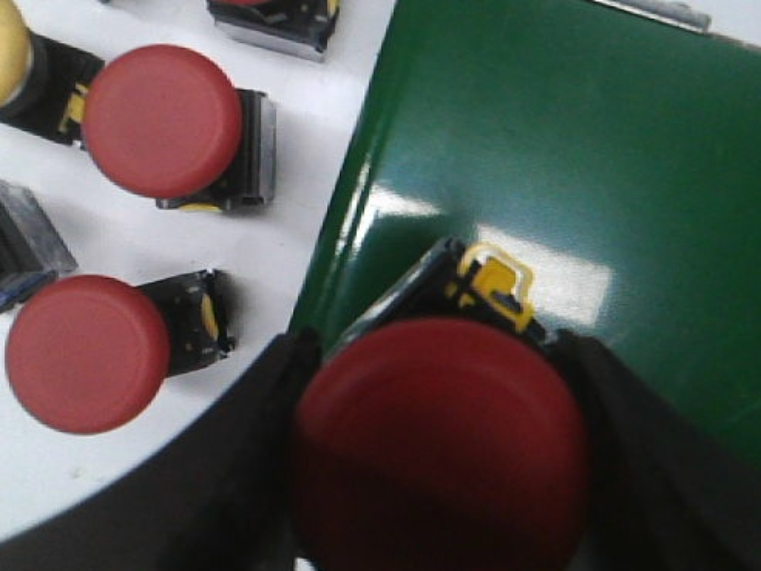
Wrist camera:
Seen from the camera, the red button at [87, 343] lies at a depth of 18 centimeters.
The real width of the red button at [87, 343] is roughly 4 centimeters.
